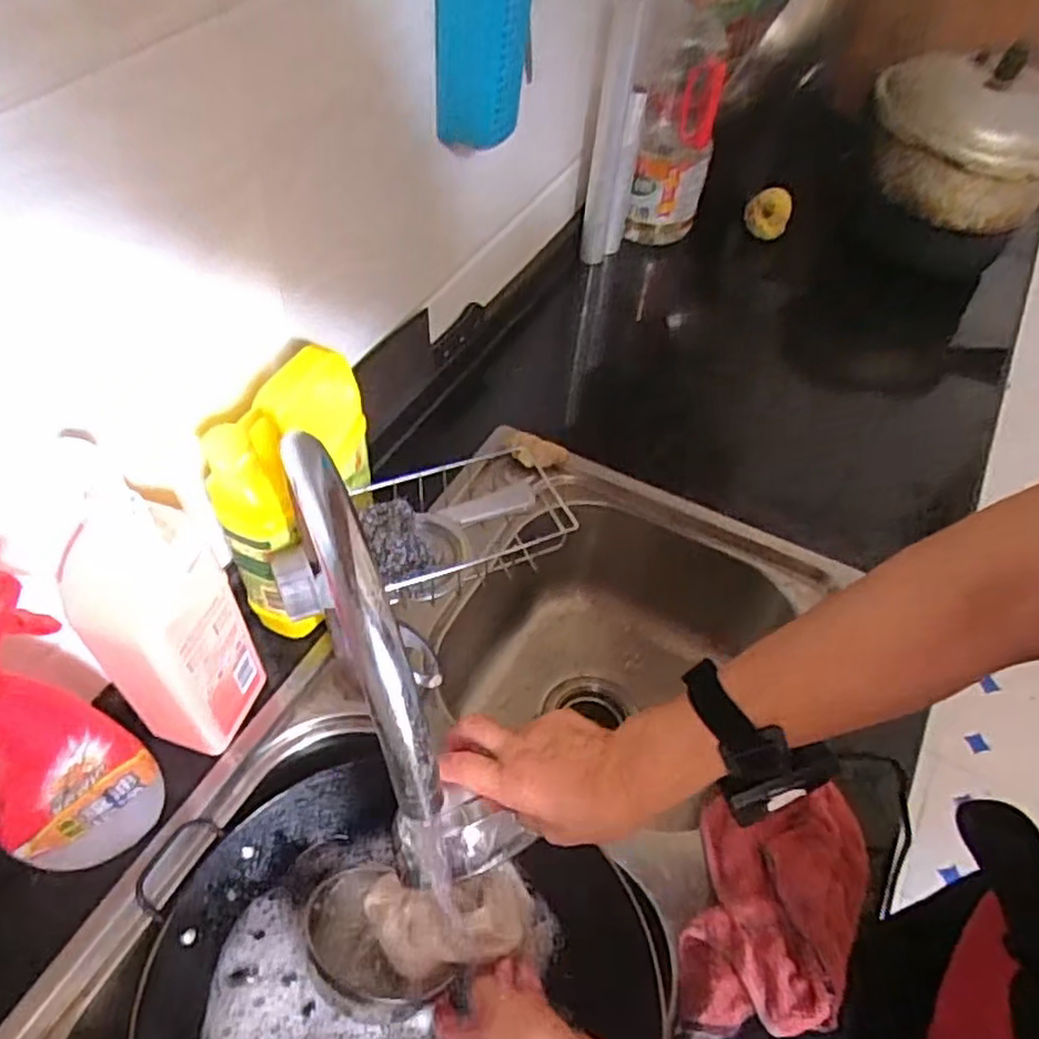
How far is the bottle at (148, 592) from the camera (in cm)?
51.3
